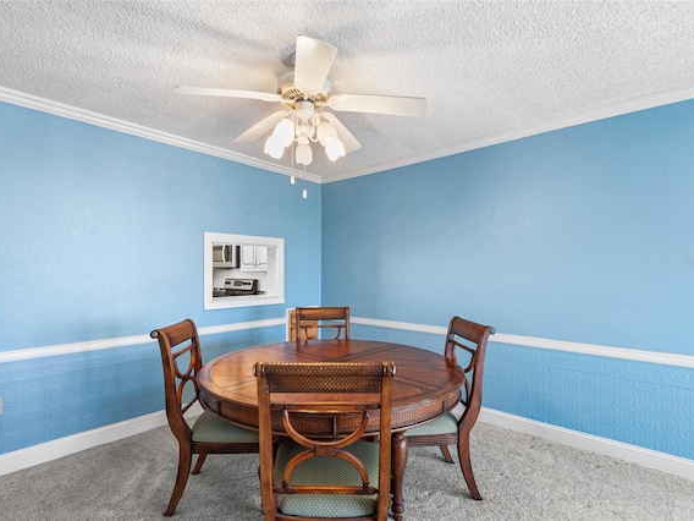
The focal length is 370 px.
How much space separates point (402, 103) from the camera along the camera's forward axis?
1.75 m

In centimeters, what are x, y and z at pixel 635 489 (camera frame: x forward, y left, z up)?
(216, -166, -132)

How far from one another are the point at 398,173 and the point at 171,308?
8.17ft

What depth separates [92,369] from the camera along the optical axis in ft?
8.54

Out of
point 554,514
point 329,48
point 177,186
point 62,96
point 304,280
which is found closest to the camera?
point 329,48

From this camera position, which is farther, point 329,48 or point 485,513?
point 485,513

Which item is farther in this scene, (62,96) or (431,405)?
(62,96)

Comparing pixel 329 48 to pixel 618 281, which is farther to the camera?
pixel 618 281

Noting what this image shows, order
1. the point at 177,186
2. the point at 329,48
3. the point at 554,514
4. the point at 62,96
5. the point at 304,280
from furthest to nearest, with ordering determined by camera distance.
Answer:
the point at 304,280 → the point at 177,186 → the point at 62,96 → the point at 554,514 → the point at 329,48

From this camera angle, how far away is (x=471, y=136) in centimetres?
313

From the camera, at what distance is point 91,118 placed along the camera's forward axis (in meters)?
2.59

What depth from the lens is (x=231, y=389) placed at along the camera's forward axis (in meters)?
1.57

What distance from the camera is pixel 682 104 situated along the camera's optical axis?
92.2 inches

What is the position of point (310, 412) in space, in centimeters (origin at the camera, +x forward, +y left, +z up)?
(126, 13, -52)

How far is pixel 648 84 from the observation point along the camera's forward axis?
2.28m

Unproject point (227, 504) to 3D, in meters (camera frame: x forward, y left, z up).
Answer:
(1.96, 0.65, -1.32)

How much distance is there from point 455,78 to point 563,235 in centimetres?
144

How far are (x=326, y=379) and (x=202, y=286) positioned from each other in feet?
7.95

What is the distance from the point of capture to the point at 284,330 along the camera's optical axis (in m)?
3.94

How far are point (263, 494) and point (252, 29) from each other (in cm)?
193

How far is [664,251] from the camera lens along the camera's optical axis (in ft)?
7.83

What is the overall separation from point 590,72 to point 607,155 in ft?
2.33

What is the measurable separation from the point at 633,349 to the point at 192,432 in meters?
2.77
